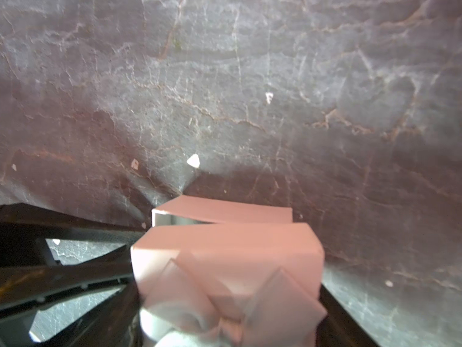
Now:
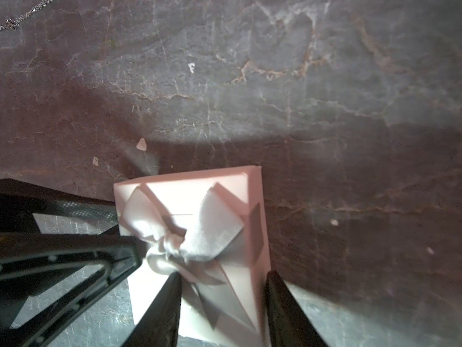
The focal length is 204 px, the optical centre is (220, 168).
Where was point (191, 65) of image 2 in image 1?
[268, 95]
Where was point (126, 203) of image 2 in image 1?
moved
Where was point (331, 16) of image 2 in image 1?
[436, 89]
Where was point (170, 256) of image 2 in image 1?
moved
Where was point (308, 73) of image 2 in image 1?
[397, 139]
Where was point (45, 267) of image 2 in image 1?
moved
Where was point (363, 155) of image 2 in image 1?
[434, 230]
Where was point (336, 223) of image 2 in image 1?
[391, 284]
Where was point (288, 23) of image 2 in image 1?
[389, 83]
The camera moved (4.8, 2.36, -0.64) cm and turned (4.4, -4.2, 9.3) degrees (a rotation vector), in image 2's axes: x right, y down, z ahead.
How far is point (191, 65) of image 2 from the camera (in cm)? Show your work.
In image 1: (268, 95)
Lens distortion: small, but non-square pixels can throw off triangulation
Depth ≈ 12.4 cm
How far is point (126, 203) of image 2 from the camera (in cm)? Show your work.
In image 1: it moved, so can't triangulate
Depth ≈ 10.4 cm
